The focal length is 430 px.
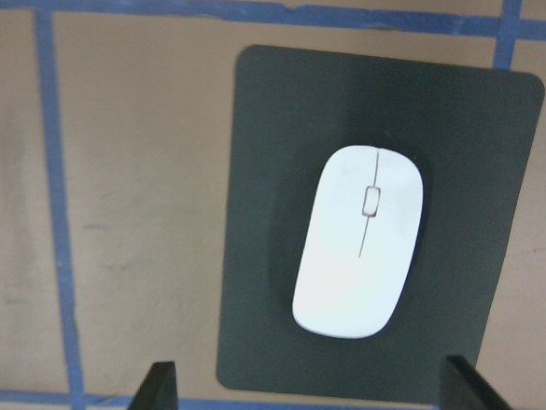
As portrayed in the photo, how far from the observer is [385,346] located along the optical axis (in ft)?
0.94

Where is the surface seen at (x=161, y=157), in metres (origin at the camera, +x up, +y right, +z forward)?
(0.028, -0.065, 0.254)

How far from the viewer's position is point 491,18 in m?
0.23

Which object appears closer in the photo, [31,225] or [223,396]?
[31,225]

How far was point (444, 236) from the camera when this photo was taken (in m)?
0.27

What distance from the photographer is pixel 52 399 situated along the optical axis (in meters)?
0.29

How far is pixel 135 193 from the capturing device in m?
0.26

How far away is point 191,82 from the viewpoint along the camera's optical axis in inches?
9.58

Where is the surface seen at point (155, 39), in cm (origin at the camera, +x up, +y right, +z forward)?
(9.0, -6.4, 23.7)

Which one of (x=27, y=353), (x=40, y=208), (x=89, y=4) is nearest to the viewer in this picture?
(x=89, y=4)

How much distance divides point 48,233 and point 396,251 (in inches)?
8.18

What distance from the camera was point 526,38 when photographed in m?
0.24

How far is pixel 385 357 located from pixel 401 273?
7.4 cm

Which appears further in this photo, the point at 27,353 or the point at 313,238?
the point at 27,353

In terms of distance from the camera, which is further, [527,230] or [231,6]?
[527,230]

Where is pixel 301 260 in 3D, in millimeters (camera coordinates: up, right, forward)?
(-34, 17, 269)

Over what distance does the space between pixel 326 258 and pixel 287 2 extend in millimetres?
141

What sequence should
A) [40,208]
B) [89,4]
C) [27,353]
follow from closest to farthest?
[89,4]
[40,208]
[27,353]

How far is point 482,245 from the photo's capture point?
0.878 feet

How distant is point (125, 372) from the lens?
0.29 m

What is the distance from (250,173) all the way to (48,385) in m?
0.20

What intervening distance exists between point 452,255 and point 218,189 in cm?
15.0

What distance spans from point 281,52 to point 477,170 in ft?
0.44
